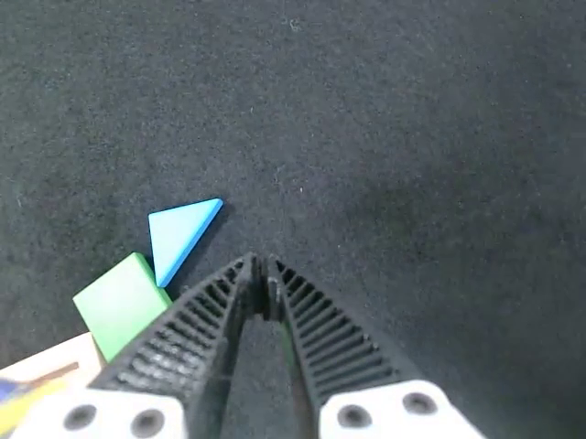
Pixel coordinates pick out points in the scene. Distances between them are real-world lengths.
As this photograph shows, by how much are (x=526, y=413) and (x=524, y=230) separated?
0.237ft

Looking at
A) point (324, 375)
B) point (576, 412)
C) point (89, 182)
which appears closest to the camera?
point (324, 375)

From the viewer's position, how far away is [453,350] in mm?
170

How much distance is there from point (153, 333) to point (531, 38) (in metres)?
0.205

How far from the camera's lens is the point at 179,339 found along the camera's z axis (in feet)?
0.302

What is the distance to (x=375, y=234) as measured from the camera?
0.603 ft

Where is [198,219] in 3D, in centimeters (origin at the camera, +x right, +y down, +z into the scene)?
(-4.1, 0.3, 18.8)

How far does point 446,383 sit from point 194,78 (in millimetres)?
183

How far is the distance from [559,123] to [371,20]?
0.325 ft

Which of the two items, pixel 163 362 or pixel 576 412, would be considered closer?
pixel 163 362

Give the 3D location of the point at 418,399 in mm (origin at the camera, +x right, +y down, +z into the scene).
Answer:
(24, 35, 78)

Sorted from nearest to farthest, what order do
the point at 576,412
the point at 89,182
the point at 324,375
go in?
the point at 324,375 → the point at 576,412 → the point at 89,182

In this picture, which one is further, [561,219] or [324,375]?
[561,219]

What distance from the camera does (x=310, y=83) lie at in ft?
0.670

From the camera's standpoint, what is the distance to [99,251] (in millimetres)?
201

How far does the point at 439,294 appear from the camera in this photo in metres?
0.175

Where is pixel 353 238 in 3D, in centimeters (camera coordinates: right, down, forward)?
(2.9, 1.2, 18.5)

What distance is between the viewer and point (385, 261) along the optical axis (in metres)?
0.181

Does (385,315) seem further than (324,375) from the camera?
Yes

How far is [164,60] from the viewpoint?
0.716 feet

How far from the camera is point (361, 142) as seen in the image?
194mm

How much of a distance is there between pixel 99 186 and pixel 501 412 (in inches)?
8.07

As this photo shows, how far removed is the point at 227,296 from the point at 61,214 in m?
0.139
